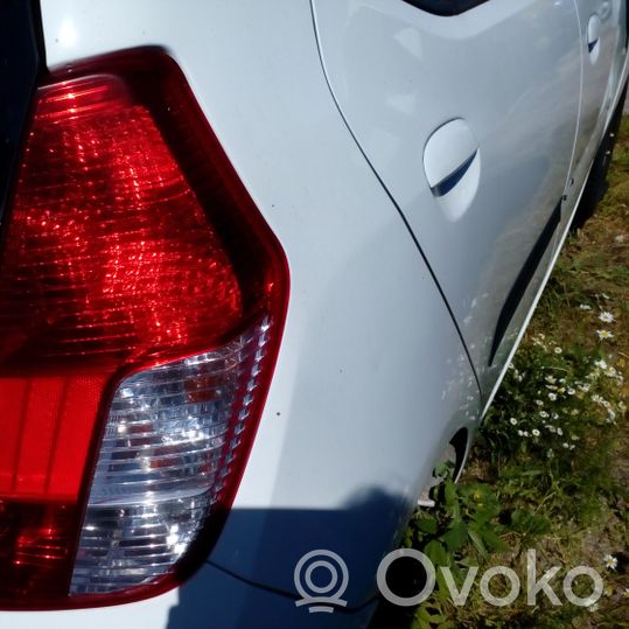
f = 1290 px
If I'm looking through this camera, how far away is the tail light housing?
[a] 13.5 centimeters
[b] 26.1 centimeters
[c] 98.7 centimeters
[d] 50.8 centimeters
c
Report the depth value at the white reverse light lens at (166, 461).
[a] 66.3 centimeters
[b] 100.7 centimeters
b
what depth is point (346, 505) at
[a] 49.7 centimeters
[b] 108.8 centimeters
b
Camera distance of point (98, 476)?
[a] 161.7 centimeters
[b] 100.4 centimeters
b
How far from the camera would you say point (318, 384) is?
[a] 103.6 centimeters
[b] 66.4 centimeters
a
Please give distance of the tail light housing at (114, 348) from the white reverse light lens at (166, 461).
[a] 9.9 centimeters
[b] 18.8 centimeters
a
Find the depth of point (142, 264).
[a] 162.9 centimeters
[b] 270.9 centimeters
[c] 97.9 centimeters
c
